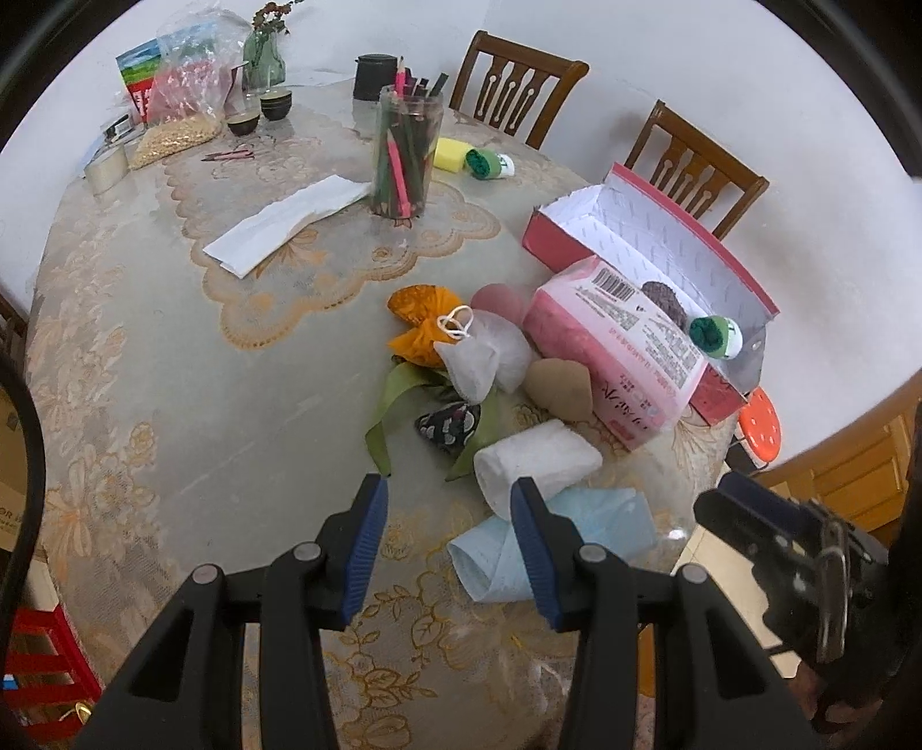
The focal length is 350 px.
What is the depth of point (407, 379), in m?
0.228
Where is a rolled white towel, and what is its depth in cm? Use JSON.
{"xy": [536, 465], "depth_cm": 19.6}
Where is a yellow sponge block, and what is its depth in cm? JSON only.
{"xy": [450, 152], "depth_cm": 38.8}
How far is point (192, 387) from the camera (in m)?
0.211
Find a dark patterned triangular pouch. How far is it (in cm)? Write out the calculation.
Pixel: (447, 420)
Edge pixels: (444, 407), (461, 449)
Size in the image = √((461 − 444)² + (449 − 407)²) = 45 px
Real size ≈ 2.6 cm
Distance = focal length × real size ÷ size in the image = 350 × 2.6 ÷ 45 = 20.2 cm
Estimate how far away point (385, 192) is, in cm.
30.4
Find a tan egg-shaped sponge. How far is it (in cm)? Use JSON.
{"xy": [559, 386], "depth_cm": 22.7}
